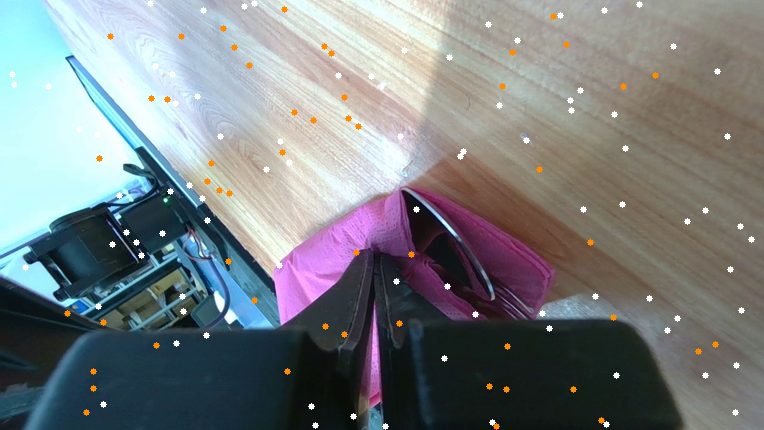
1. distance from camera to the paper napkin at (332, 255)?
16.6 centimeters
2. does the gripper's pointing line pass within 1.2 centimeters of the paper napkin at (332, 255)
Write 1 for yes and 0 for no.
0
